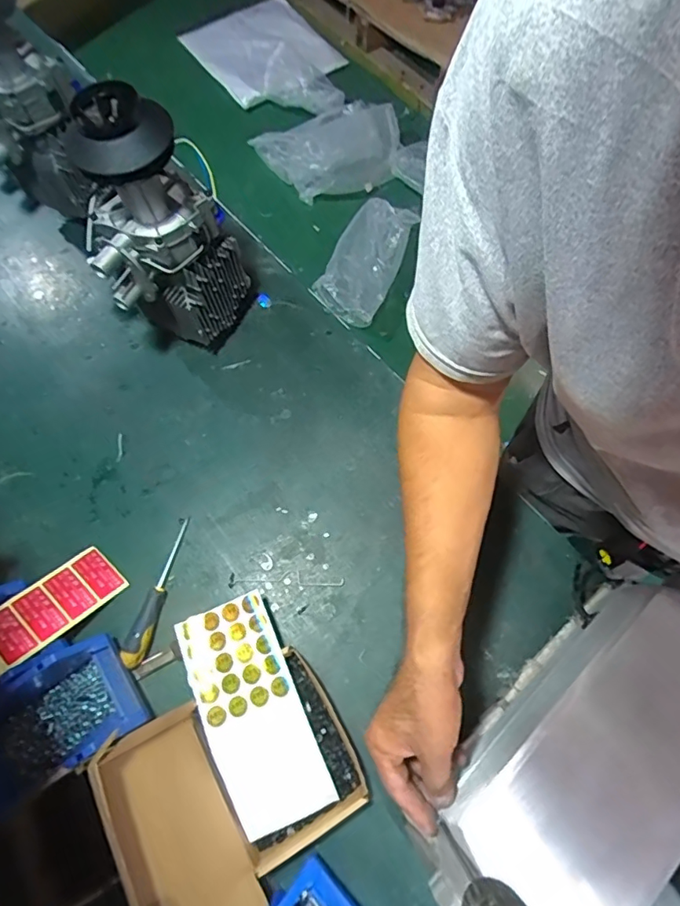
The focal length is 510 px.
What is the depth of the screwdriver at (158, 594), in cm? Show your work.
Edge pixels: (189, 521), (121, 661)
Real size across the line of sight ≈ 19.6 cm
Apparent size = √((189 - 121)² + (661 - 521)²) = 156 px
Depth = focal length × real size / apparent size = 510 × 19.6 / 156 = 64.1 cm
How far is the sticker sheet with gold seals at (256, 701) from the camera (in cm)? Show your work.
Edge pixels: (212, 609), (295, 824)
Real size across the line of sight ≈ 25.7 cm
Apparent size = √((295 - 212)² + (824 - 609)²) = 230 px
Depth = focal length × real size / apparent size = 510 × 25.7 / 230 = 57.0 cm
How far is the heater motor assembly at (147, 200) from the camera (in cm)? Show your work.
Edge pixels: (79, 91), (214, 350)
Real size across the line of sight ≈ 36.9 cm
Apparent size = √((214 - 79)² + (350 - 91)²) = 292 px
Depth = focal length × real size / apparent size = 510 × 36.9 / 292 = 64.4 cm
